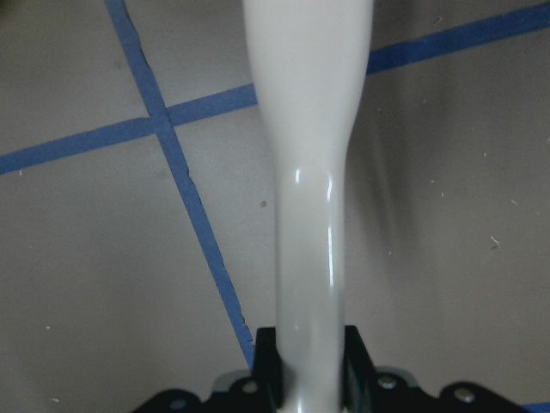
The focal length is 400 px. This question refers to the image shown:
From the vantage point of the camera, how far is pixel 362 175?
0.667 feet

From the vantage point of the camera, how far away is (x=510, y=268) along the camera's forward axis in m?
0.218

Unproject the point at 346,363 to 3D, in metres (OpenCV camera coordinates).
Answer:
(0.024, 0.053, 0.136)

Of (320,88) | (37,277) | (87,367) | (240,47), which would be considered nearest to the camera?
(320,88)

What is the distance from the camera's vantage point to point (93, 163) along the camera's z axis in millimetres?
215

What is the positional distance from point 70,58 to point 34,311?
6.77 inches

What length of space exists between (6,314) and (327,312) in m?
0.252

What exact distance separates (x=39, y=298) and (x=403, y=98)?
25.3cm

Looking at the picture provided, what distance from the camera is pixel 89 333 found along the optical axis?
0.271 meters

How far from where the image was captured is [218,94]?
193 millimetres

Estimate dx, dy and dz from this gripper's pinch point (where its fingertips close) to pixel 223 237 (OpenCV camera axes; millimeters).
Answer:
(-42, -41, 67)

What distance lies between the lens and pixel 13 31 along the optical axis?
0.621 feet

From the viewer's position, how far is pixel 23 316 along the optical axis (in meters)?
0.270

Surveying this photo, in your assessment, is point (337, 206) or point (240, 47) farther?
point (240, 47)

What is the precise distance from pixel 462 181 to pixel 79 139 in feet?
0.652

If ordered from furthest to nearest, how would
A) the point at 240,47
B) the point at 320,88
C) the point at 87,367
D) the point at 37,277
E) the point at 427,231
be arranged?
the point at 87,367
the point at 37,277
the point at 427,231
the point at 240,47
the point at 320,88

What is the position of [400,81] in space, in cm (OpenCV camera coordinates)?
(5.7, -5.8, 18.2)

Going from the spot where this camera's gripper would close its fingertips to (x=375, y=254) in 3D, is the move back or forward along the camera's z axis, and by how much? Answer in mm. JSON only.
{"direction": "forward", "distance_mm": 62}

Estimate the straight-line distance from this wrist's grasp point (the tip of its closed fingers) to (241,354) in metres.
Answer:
0.118

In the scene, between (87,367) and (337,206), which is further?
(87,367)

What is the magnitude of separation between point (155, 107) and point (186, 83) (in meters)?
0.020

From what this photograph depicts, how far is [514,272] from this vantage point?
0.219 meters

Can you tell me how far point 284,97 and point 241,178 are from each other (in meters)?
0.098

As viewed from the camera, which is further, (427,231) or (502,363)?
(502,363)

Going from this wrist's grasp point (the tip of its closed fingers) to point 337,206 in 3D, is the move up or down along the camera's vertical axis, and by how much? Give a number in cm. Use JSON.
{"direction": "up", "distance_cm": 5.8}

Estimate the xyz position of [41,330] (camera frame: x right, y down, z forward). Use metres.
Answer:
(-0.162, 0.085, 0.275)

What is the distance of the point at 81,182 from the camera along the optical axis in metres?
0.221
